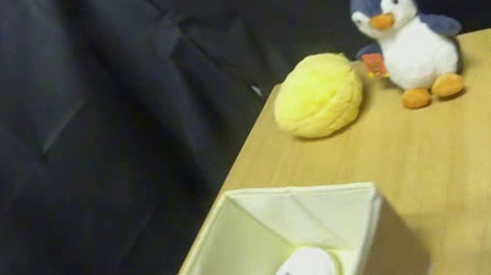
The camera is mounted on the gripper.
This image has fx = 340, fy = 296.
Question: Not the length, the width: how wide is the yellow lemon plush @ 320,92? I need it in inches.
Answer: 5.3 inches

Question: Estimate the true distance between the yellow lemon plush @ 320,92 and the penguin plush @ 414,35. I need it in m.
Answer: 0.173 meters

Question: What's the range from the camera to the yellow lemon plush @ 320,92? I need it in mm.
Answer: 508 millimeters

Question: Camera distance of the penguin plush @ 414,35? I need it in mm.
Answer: 420 millimeters

